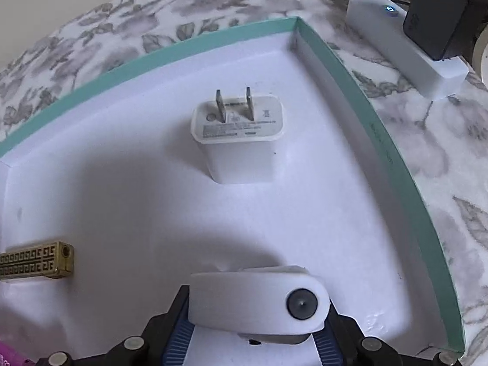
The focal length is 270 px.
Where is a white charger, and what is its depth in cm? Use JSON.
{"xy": [238, 134], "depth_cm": 10.8}
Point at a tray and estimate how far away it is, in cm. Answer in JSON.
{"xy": [106, 172], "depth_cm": 15.9}
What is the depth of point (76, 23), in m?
0.249
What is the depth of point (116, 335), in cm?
12.8
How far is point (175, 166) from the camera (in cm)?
15.4
